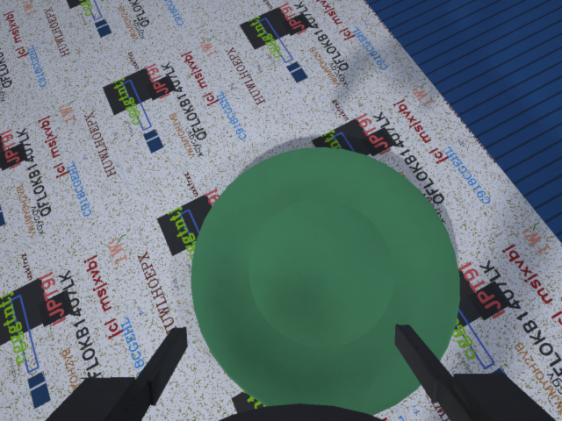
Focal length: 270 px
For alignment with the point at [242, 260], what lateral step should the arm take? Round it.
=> My estimate is 5 cm left.
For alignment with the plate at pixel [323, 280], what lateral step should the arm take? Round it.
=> My estimate is 4 cm right.
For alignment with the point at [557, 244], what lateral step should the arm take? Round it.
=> My estimate is 28 cm right.
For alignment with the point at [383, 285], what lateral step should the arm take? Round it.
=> My estimate is 10 cm right.
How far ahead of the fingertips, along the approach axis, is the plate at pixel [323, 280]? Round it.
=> Roughly 15 cm.
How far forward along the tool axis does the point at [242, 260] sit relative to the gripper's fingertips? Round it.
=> Approx. 16 cm.
